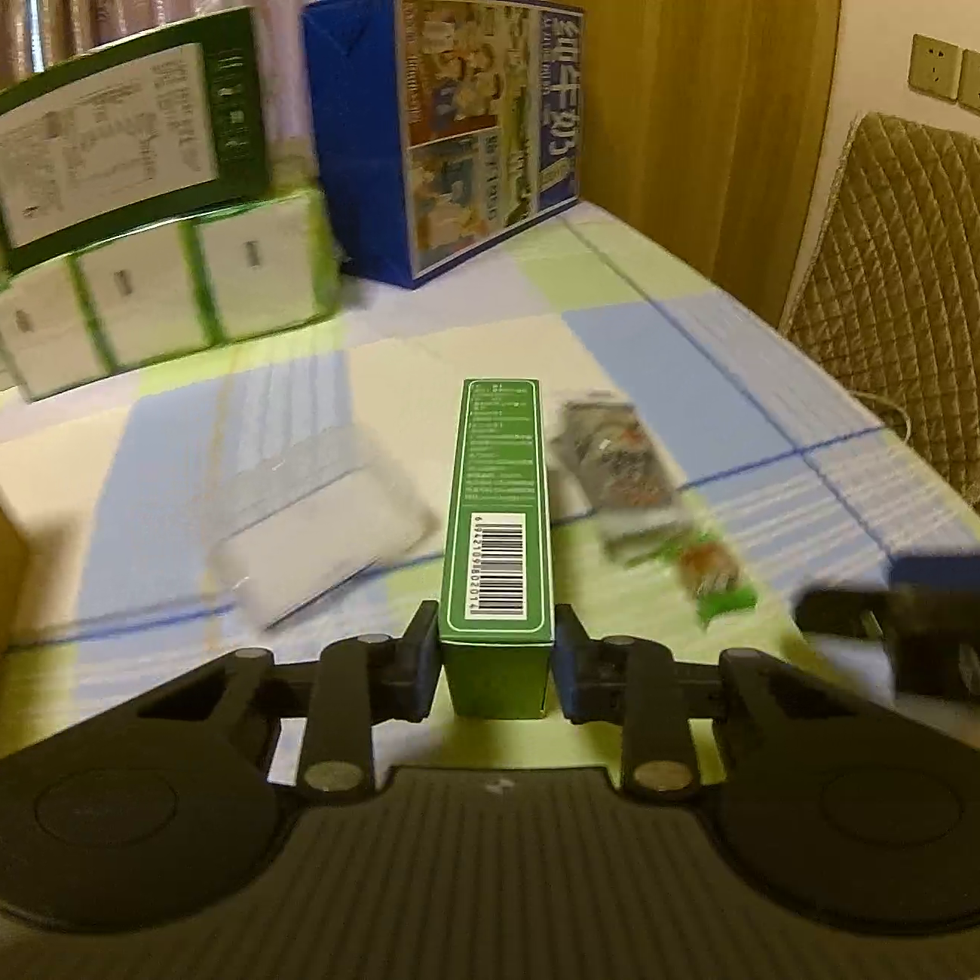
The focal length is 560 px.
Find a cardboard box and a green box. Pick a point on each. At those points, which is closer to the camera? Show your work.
Cardboard box: pixel (445, 107), depth ≈ 34.0 cm
Green box: pixel (495, 607), depth ≈ 13.9 cm
Compare the depths: 13.9 < 34.0
Closer to the camera: green box
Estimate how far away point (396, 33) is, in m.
0.271
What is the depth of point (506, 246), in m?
0.470
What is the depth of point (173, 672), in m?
0.183
